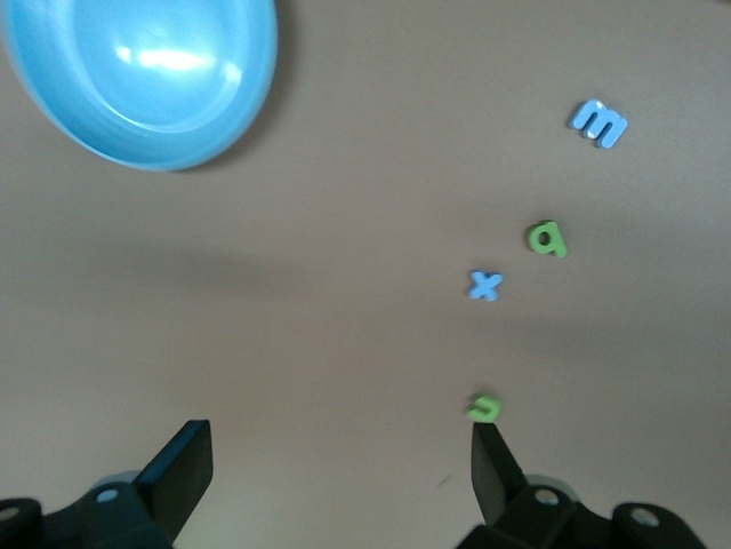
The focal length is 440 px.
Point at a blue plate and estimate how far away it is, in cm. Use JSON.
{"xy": [155, 85], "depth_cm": 34.6}
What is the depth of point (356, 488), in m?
0.453
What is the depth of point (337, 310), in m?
0.398
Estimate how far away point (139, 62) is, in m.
0.342
